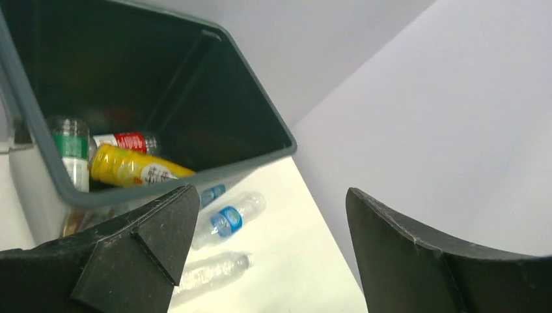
### So how far away from us is the spot at column 277, row 30 in this picture? Reply in plain English.
Looking through the camera, the spot at column 277, row 30 is about 58.1 cm away.

### Give the pixel coordinates of a yellow bottle.
column 133, row 167

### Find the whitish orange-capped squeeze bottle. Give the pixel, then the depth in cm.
I don't see the whitish orange-capped squeeze bottle anywhere in the frame.

### What's the depth to the spot at column 228, row 249? Reply in plain English.
From where the picture was taken, the spot at column 228, row 249 is about 66.8 cm away.

